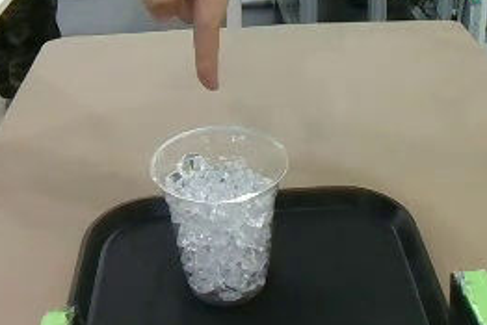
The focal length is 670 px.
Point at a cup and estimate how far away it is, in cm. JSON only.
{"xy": [220, 212], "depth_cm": 41.2}
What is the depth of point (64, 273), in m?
0.495
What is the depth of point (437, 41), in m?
0.883
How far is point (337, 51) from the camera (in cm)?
85.2
